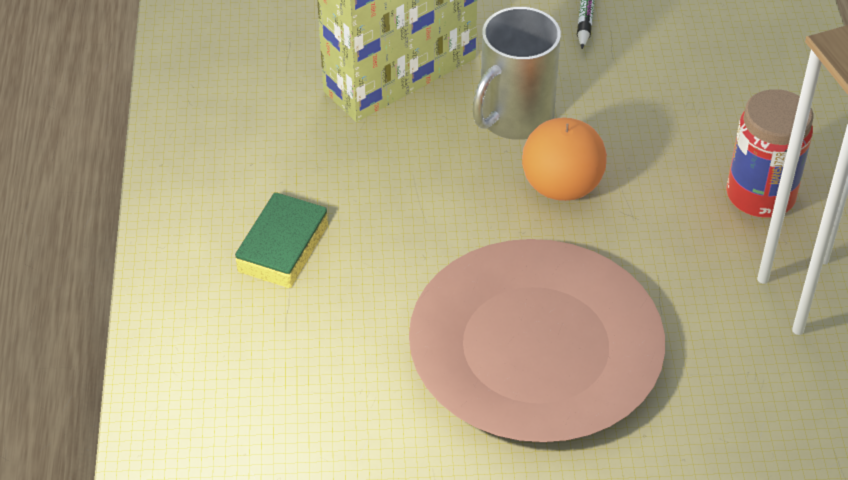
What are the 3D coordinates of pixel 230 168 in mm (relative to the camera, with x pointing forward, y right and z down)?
(1683, -199, -74)

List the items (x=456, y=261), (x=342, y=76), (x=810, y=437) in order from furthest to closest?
(x=342, y=76) > (x=456, y=261) > (x=810, y=437)

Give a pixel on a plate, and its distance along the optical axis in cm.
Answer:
(537, 340), 152.9 cm

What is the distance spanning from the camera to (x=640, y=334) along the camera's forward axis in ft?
4.996

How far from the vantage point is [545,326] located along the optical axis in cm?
154.0

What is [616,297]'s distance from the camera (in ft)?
5.097

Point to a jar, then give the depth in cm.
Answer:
(765, 152), 156.2 cm

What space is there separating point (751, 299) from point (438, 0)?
44.3 cm

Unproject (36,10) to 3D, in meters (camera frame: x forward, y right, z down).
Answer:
(2.983, -0.708, -0.419)

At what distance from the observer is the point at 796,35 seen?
181.5cm

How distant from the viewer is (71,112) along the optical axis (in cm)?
280.7

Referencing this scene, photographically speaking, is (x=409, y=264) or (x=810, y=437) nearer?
(x=810, y=437)

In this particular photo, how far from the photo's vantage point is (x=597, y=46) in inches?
71.01

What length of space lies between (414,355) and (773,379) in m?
0.331

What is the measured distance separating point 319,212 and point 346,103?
0.167 metres

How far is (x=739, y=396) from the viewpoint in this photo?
4.893 ft

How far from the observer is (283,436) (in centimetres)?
146.4

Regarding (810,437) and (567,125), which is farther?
(567,125)

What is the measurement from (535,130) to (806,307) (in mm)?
320
